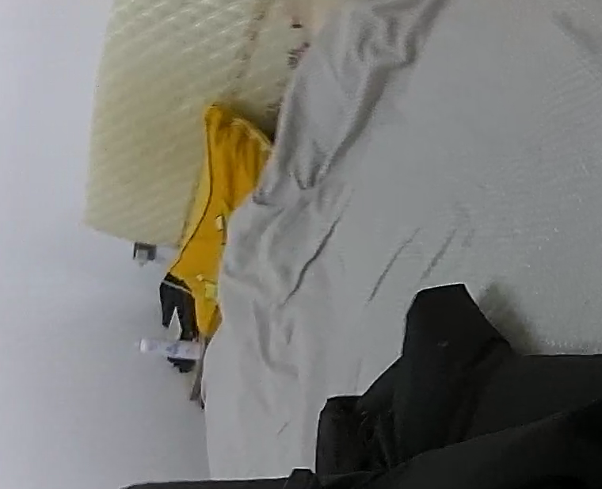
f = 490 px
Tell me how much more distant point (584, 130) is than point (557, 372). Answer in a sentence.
Subtracting the depth of point (557, 372) from that of point (584, 130) gives 7.0 cm.
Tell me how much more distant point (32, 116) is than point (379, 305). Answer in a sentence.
Subtracting the depth of point (379, 305) from that of point (32, 116) gives 79.8 cm.
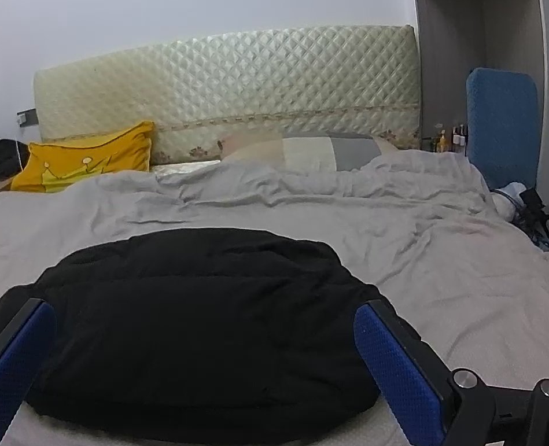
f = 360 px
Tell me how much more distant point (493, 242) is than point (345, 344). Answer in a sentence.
Subtracting the depth of point (345, 344) from that of point (493, 242) gives 33.6 cm.
